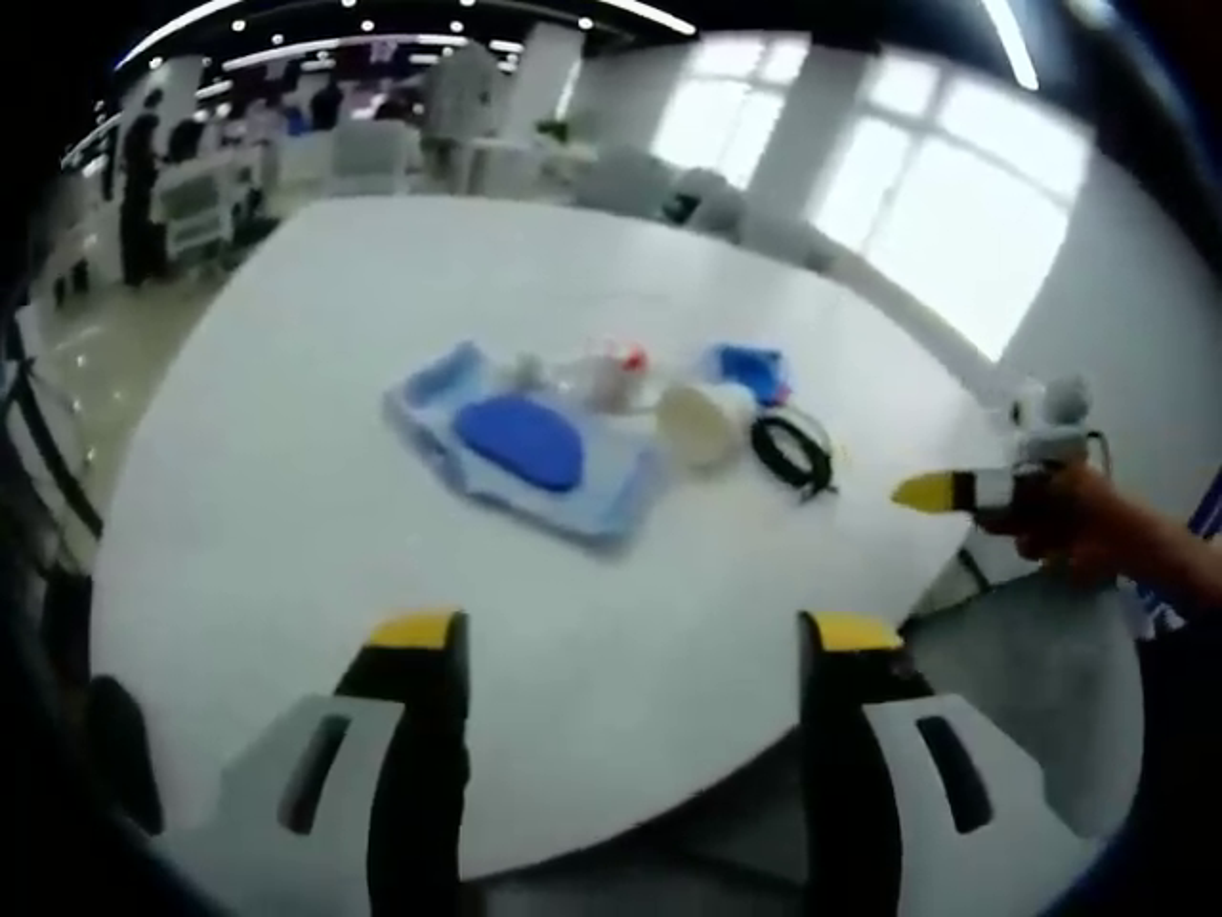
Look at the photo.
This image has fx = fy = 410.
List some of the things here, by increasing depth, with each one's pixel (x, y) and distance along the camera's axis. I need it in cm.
- blue oval object: [531, 442], 29.8 cm
- light blue cloth: [623, 472], 31.1 cm
- white cup: [703, 426], 33.6 cm
- white cup: [611, 384], 35.6 cm
- blue package: [760, 371], 49.4 cm
- gray chair: [369, 157], 137.6 cm
- gray chair: [791, 241], 157.0 cm
- gray chair: [623, 180], 204.0 cm
- gray chair: [718, 213], 209.5 cm
- gray chair: [503, 170], 232.3 cm
- gray chair: [695, 182], 247.2 cm

